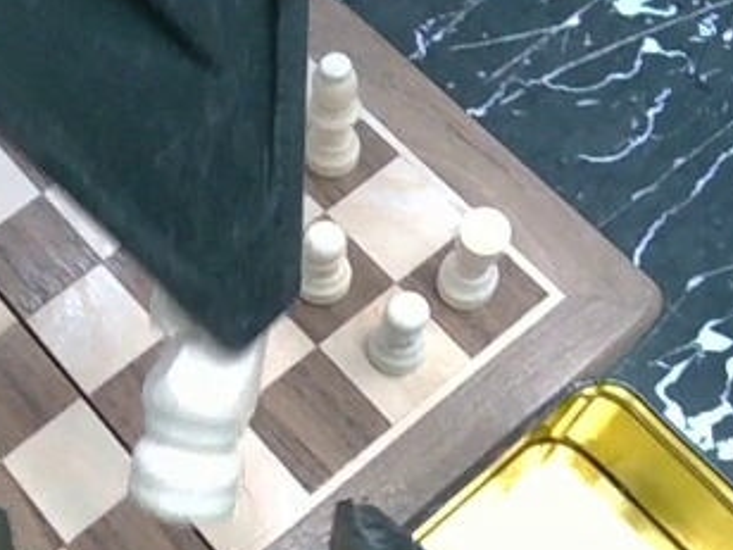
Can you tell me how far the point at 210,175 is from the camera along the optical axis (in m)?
0.124

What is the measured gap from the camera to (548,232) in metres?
0.309

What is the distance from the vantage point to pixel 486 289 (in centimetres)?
29.1

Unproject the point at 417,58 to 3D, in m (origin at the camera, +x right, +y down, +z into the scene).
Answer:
(0.016, -0.072, 0.365)

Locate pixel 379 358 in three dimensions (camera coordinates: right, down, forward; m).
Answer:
(0.003, 0.023, 0.282)

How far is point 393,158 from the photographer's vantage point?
1.042 feet

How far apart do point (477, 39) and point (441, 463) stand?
16.1 centimetres

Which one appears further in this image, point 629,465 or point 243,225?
point 629,465

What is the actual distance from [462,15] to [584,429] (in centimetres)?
15.9

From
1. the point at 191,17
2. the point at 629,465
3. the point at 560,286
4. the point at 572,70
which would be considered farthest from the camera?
the point at 572,70

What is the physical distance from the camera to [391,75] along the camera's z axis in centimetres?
33.2

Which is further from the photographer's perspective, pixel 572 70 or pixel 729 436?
pixel 572 70

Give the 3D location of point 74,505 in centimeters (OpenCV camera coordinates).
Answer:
(-7.8, 6.1, 26.4)

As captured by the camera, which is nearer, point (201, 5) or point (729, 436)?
point (201, 5)

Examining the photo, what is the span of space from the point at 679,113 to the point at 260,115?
263 millimetres

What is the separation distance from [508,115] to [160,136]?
0.815 ft

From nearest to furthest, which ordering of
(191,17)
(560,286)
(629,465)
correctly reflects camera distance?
(191,17) → (629,465) → (560,286)

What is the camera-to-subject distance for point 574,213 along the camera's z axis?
12.32 inches

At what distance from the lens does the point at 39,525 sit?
260mm

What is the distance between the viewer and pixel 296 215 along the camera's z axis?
0.130 m

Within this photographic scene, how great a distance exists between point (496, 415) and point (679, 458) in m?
0.048

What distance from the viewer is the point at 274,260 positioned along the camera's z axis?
5.08 inches

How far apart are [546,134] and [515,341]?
9.0cm
